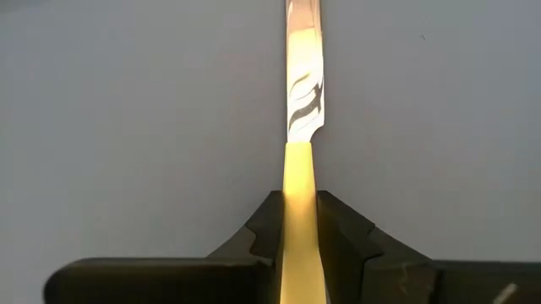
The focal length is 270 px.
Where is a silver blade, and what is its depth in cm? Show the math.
Location: (305, 40)
Edges: (286, 71), (323, 70)
Apparent size = sqrt((323 - 286)^2 + (71 - 70)^2) = 37 px
Physical size: about 1.3 cm
Distance from the camera = focal length * physical size / apparent size = 270 * 1.3 / 37 = 9.5 cm
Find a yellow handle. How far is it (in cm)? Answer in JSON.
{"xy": [303, 282], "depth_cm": 9.2}
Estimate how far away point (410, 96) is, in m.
0.101
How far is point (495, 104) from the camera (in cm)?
10.3
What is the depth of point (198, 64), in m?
0.096
